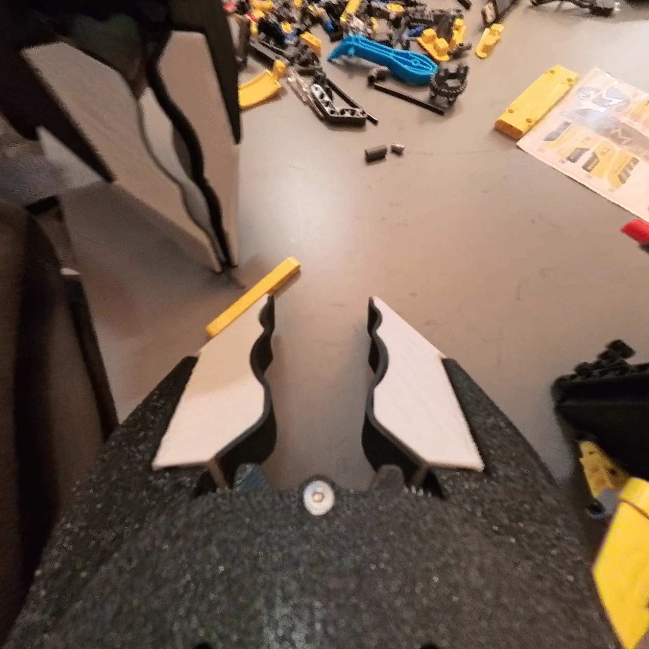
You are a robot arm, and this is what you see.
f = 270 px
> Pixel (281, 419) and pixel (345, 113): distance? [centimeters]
23.3 cm
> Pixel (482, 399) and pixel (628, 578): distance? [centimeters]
5.3 cm
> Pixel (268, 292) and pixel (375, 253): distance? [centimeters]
7.6 cm
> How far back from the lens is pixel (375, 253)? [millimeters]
184 mm
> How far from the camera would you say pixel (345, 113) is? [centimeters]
21.6 cm
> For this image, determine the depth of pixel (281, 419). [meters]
0.150 m
